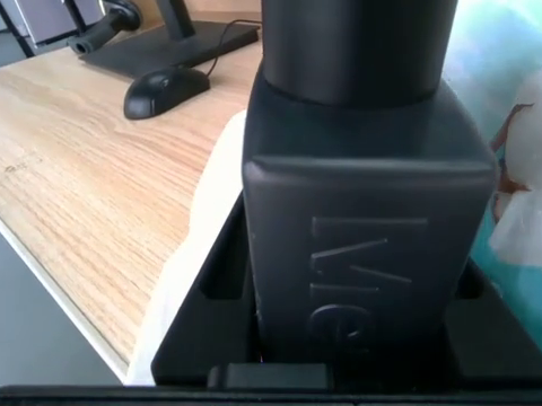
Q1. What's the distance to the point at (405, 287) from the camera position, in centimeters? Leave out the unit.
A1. 6.3

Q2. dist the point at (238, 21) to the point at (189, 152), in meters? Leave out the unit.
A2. 0.384

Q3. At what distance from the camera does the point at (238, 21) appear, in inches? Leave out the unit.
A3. 23.2

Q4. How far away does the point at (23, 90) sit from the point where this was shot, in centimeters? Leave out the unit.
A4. 53.3

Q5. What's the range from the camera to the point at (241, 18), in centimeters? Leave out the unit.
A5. 61.0

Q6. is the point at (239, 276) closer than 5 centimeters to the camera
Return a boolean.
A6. false

